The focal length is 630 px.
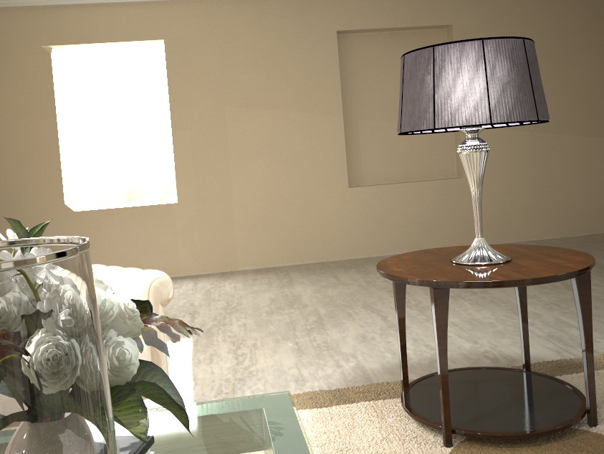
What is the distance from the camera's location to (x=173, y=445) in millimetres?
6662

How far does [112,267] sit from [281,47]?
11.2 ft

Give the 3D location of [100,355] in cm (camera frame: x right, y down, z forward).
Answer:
(-20, 12, 63)

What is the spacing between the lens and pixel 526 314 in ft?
7.61

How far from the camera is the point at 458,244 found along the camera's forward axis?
561cm

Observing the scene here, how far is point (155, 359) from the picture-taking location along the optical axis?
2.10 m

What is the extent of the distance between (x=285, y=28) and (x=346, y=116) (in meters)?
0.92

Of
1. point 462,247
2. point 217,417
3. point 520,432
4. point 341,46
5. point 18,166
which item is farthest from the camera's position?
point 217,417

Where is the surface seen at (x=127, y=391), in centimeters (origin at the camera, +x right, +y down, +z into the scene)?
(-29, 27, 108)

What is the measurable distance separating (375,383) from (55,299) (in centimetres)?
202

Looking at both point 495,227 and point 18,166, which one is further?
point 495,227

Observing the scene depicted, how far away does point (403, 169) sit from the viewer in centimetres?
562

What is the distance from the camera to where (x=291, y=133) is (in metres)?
5.29

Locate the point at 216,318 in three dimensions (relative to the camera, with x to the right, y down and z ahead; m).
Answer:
(-0.50, 0.53, 3.74)

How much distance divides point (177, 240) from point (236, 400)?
2.08 meters

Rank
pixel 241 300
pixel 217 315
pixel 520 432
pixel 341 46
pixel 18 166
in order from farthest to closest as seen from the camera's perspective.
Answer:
pixel 341 46
pixel 18 166
pixel 241 300
pixel 217 315
pixel 520 432

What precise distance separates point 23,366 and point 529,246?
6.68ft

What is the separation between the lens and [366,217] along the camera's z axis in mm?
5460

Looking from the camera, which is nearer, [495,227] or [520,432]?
[520,432]

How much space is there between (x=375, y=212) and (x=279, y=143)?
1011 mm

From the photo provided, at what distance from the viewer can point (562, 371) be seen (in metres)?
2.44

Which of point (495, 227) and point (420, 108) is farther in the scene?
point (495, 227)

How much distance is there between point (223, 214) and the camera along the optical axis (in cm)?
527
